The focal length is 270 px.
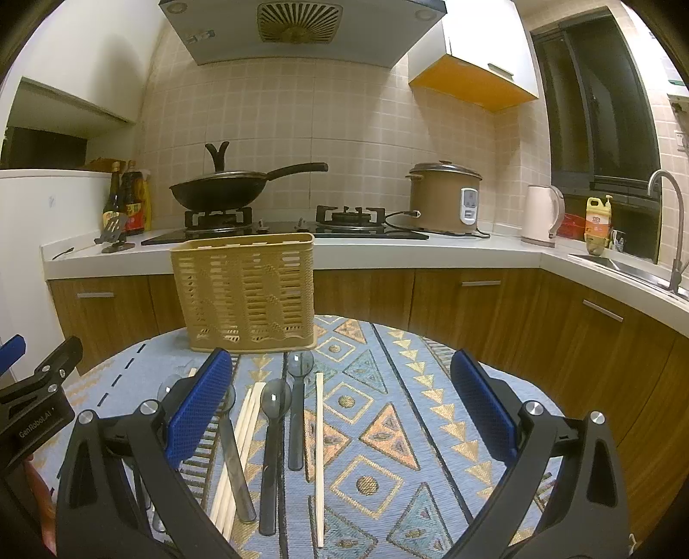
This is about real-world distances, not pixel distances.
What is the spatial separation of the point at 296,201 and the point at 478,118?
1.052 metres

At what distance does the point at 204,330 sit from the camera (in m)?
0.319

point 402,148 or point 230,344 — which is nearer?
point 230,344

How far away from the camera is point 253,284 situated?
0.306 metres

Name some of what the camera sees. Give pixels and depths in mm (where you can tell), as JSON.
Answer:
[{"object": "patterned tablecloth", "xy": [387, 430], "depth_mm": 217}, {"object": "tan slotted utensil basket", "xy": [247, 292], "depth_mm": 308}, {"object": "wok", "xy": [228, 193], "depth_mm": 651}, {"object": "sink tap", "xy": [679, 244]}, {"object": "rice cooker", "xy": [445, 198], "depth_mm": 803}, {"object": "dark-handled spoon", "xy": [297, 413], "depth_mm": 235}]

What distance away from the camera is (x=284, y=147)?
38.14 inches

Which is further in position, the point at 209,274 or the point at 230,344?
the point at 230,344

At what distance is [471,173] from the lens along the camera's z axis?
2.548 ft

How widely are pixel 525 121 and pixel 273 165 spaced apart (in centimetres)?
125.2

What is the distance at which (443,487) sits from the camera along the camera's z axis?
150mm

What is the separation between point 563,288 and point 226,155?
4.212ft

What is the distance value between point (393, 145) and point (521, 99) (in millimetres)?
718

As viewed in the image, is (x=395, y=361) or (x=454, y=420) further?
(x=395, y=361)

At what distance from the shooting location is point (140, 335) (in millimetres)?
491

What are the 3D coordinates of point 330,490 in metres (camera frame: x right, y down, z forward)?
(-0.010, 0.160, 0.154)

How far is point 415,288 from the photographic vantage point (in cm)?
60.1

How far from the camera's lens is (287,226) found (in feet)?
2.538

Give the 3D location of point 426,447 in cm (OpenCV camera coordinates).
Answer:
(7.4, 14.9, 19.4)
